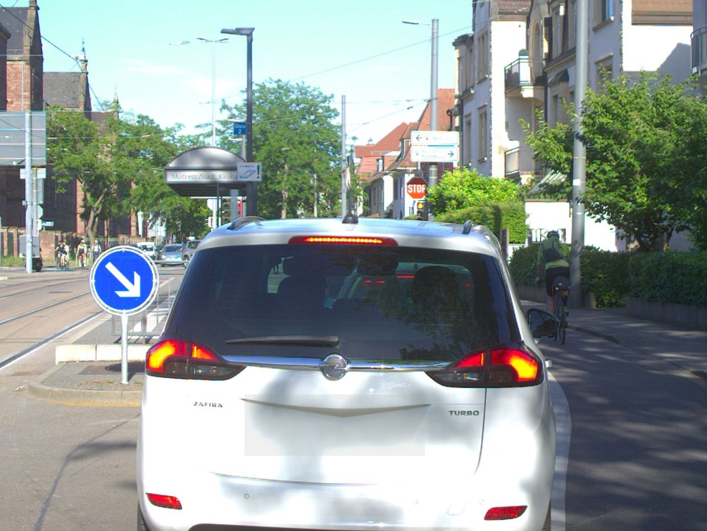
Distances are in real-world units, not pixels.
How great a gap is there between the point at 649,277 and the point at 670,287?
1242 millimetres

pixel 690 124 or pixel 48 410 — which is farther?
pixel 690 124

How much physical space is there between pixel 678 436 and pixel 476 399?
285 inches

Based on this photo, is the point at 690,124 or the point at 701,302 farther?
the point at 690,124

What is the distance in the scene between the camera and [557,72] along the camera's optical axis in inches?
2525

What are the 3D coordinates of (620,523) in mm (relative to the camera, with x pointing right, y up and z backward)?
(1515, -1456, -8943)

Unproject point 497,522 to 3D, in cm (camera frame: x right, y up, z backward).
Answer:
(58, -102, -630)

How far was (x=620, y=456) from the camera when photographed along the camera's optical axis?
38.5 ft

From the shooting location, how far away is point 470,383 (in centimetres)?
631

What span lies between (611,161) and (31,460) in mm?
25569

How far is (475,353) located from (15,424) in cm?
757

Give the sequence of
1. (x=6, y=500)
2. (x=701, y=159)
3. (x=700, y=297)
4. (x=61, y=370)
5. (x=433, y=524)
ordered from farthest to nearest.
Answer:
(x=701, y=159) → (x=700, y=297) → (x=61, y=370) → (x=6, y=500) → (x=433, y=524)

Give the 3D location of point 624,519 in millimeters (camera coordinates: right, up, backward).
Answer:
(1568, -1455, -9100)

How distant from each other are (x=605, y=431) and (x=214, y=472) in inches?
288

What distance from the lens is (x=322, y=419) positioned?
6.37 metres

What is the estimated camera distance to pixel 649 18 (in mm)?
49718

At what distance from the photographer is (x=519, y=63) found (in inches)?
2637

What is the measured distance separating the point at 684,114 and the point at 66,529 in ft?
92.2

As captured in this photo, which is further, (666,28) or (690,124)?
(666,28)

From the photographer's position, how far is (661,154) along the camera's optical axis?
30093mm

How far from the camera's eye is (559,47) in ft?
209

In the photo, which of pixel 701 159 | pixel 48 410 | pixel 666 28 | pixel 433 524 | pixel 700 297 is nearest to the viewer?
pixel 433 524

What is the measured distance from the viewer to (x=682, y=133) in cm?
3030
